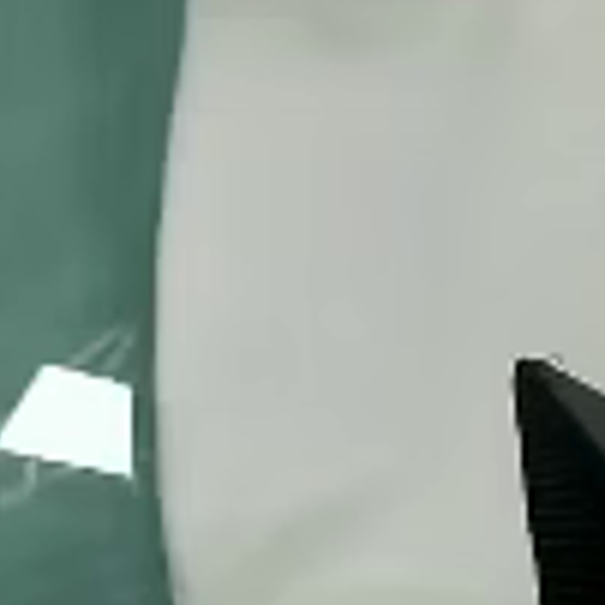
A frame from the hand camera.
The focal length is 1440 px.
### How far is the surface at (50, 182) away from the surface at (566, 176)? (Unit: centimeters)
Roughly 10.4 cm.

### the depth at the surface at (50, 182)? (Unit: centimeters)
Around 24.3 cm.

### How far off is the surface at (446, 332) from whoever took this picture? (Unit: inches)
About 11.7 in.

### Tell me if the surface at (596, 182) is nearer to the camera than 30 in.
yes

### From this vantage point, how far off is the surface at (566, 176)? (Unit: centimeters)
28.5 cm from the camera.

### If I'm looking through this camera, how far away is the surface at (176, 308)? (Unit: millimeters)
267 mm, roughly.

